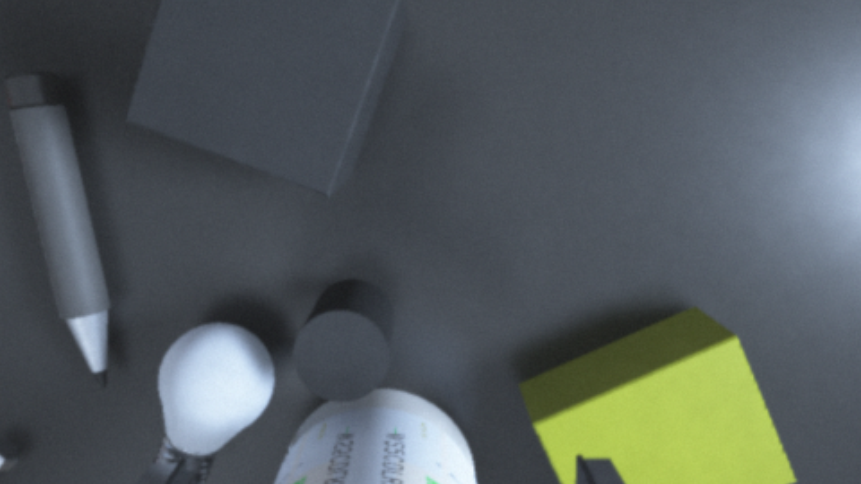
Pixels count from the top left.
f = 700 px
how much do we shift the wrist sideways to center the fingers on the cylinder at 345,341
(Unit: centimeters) About 1.2 cm left.
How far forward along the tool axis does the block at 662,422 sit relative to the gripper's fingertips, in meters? 0.046 m ahead.
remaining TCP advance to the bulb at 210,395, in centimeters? Roughly 4.4 cm ahead of the tips.
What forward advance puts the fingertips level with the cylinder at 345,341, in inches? That'd be 1.6 in.
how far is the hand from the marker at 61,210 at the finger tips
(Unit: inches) 4.9 in, roughly.
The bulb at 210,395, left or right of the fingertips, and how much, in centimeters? About 4.9 cm left.
